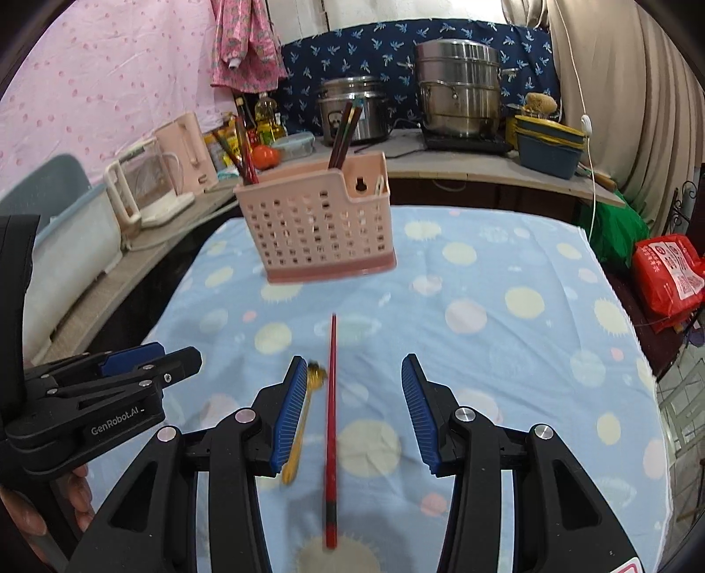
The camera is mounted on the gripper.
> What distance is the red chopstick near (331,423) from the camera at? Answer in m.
The distance between the lens and the red chopstick near (331,423) is 0.217 m.
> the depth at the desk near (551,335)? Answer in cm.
The desk near (551,335) is at a depth of 23.9 cm.
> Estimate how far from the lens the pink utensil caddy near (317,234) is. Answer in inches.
From the viewpoint of this photo, the pink utensil caddy near (317,234) is 12.9 in away.
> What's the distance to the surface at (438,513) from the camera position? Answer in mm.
The distance between the lens and the surface at (438,513) is 147 mm.
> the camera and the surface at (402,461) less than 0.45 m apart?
Yes.
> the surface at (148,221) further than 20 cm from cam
Yes.
